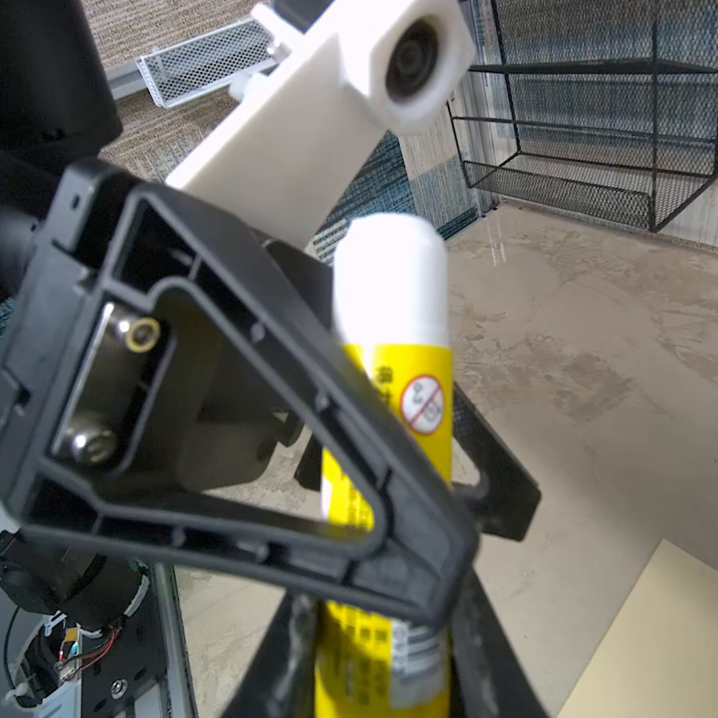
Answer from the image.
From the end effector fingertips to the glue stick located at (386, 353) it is 1.9 inches.
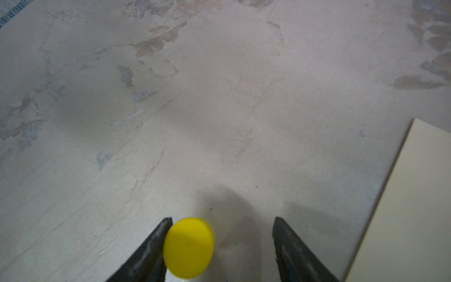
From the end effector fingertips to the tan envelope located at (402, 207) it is 4.6 inches.
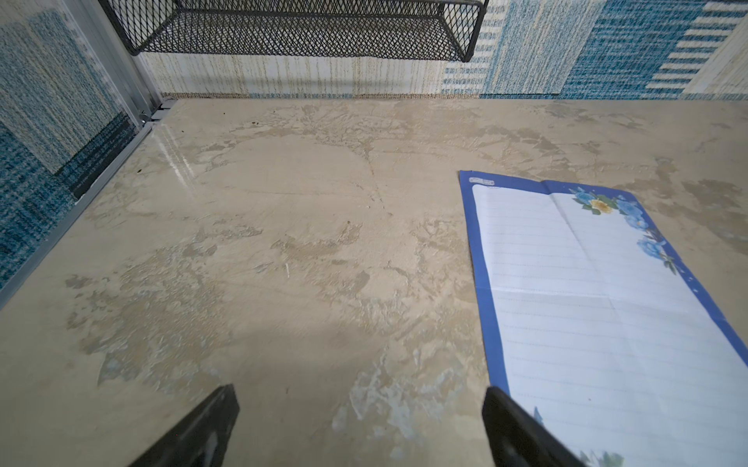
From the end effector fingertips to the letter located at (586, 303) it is 7.3 inches.
